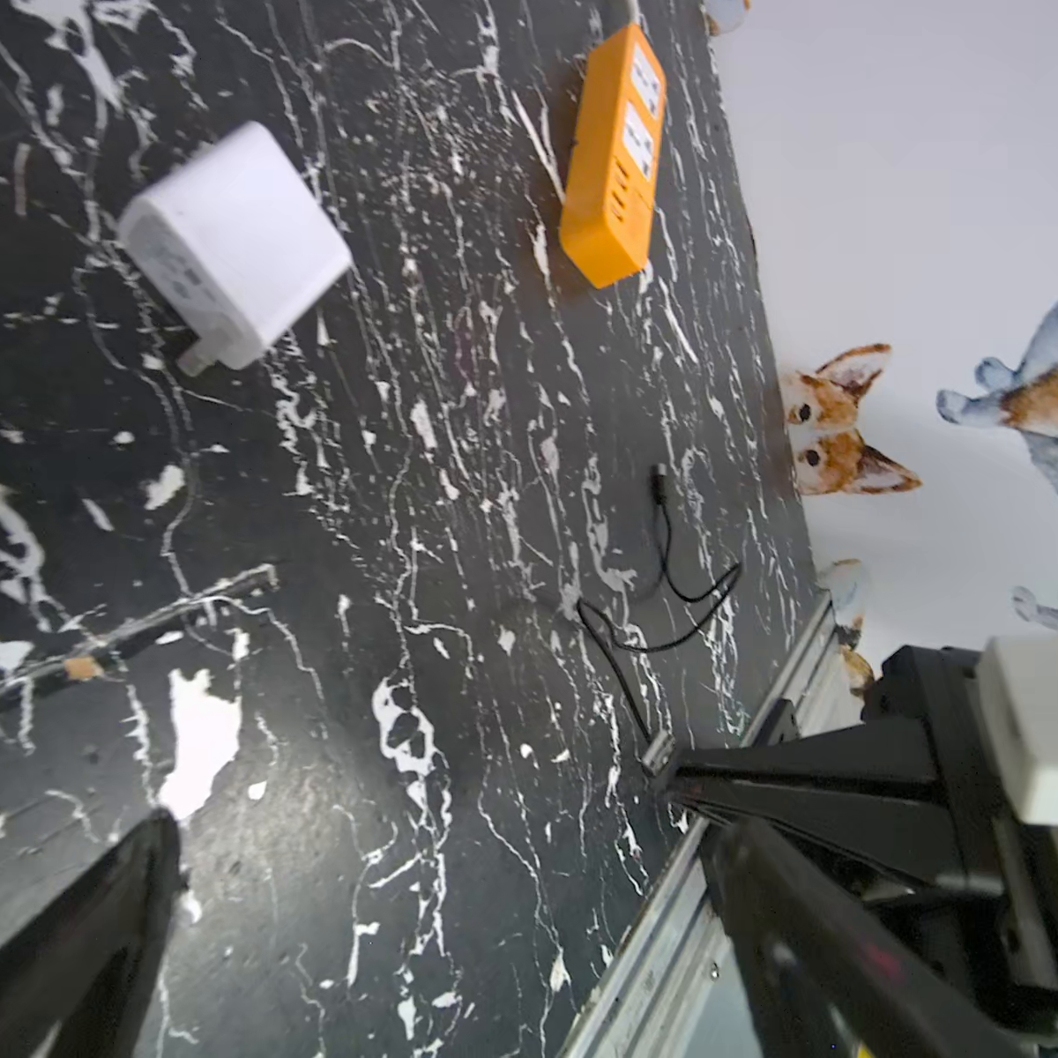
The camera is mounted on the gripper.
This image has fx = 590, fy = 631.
Q1. Which way in the image should the orange power strip be dragged so it ends up nearer the white cube charger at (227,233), left or right?
A1. Left

Q2. Suppose you trimmed away the right half of the picture. Would most of the white cube charger remain?
A2. Yes

Q3. Would the camera flash's light be stronger by the time it reached the white cube charger than at the orange power strip?
A3. Yes

